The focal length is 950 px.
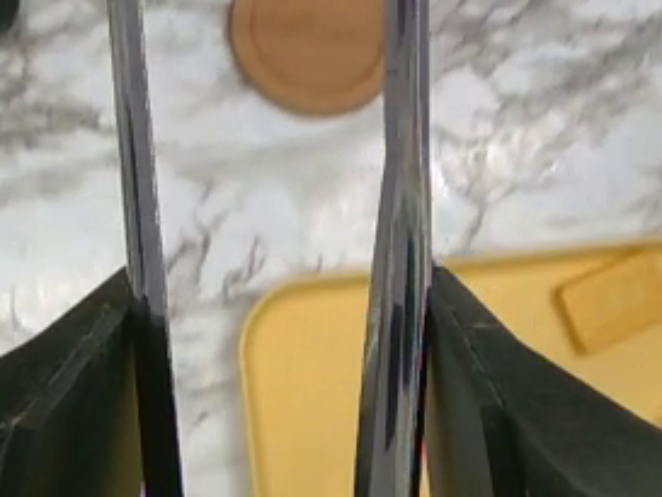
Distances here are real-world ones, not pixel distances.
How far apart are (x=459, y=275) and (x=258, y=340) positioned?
0.343 feet

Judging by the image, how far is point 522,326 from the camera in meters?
0.476

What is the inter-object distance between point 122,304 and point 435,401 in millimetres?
43

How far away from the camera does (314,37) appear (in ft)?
1.550

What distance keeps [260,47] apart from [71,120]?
0.099 metres

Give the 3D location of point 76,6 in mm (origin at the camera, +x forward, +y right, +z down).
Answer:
(460, -126, -120)

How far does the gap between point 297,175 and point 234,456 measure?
13.6 centimetres

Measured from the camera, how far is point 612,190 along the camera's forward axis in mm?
498

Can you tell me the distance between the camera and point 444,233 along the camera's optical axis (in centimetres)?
47.8

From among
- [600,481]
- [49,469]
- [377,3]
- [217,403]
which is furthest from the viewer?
[377,3]

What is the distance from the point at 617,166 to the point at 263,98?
0.190 meters

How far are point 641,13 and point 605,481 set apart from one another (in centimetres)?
49.3

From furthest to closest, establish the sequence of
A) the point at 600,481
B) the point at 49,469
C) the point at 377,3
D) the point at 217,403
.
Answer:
1. the point at 377,3
2. the point at 217,403
3. the point at 49,469
4. the point at 600,481

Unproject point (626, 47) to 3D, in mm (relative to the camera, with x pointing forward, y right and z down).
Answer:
(511, 162, -110)

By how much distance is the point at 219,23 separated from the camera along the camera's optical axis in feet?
1.546

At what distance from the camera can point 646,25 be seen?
51.5cm

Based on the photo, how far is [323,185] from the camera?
47.1 centimetres

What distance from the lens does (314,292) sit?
1.508 feet

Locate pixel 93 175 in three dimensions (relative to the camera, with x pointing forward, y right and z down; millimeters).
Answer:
(451, -113, -35)

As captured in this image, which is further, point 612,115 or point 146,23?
point 612,115

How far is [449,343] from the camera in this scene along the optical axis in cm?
11.4

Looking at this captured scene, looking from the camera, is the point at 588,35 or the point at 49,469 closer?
the point at 49,469

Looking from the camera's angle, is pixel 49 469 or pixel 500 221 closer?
pixel 49 469
